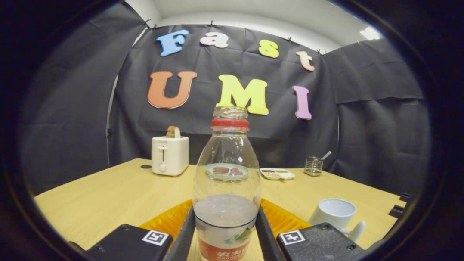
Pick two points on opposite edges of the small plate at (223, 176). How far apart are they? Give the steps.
Physical span ≈ 3.1 cm
Opposite edges: (206, 170), (248, 173)
Apparent span = √((248 − 206)² + (173 − 170)²) = 42 px
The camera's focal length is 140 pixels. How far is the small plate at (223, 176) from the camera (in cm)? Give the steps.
Distance from the camera = focal length × physical span / apparent span = 140 × 3.1 / 42 = 10.3 cm
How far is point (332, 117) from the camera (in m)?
0.922
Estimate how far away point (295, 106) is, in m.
0.878
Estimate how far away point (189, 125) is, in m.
0.769
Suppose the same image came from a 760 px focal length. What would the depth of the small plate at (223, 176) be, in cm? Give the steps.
Distance from the camera = focal length × physical span / apparent span = 760 × 3.1 / 42 = 56.1 cm
